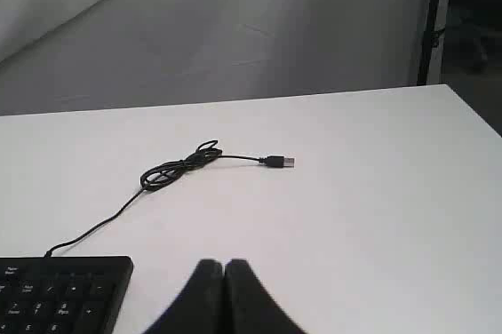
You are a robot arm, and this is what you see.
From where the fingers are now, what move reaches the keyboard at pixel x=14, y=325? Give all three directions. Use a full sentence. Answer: In gripper coordinates, the offset from the fingertips to the keyboard at pixel x=14, y=325 is 0.136 metres to the left, 0.115 metres down and 0.148 metres forward.
